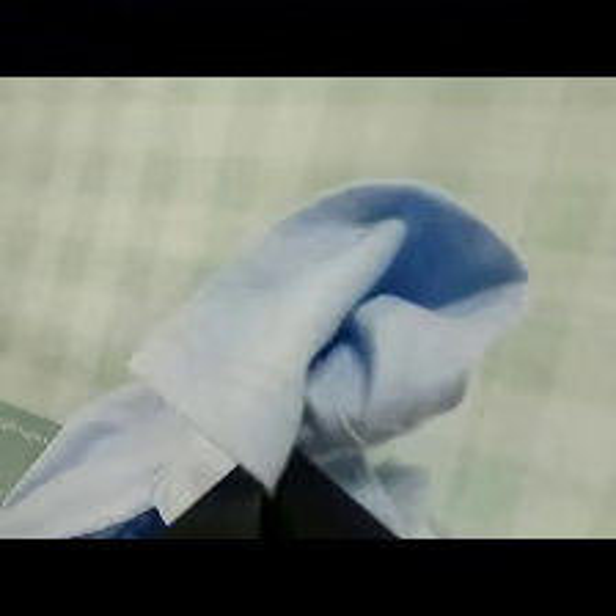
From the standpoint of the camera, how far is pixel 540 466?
353mm

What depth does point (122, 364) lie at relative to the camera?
0.520 meters

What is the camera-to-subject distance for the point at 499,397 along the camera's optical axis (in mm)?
368

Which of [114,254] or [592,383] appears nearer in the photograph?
[592,383]

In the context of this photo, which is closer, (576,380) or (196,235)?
(576,380)

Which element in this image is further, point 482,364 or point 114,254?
point 114,254

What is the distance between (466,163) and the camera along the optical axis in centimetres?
38.7

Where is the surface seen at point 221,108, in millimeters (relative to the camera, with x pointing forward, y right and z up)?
(494, -36, 184)

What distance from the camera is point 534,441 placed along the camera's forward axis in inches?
14.01

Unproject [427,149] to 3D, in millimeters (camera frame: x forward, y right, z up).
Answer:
(401, 102, 123)

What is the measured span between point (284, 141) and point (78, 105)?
23.8cm

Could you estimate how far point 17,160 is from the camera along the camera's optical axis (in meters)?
0.627

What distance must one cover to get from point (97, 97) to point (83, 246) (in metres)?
0.137

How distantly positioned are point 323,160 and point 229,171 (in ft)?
0.263

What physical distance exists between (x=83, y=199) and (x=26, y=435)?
21.9 cm

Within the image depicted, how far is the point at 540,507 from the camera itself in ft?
1.151

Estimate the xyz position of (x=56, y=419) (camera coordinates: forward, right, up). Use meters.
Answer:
(0.547, -0.183, -0.066)

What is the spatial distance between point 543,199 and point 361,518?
289mm

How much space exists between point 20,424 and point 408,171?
39.9 cm

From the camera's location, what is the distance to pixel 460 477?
0.373 metres

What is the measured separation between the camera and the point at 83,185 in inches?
22.53
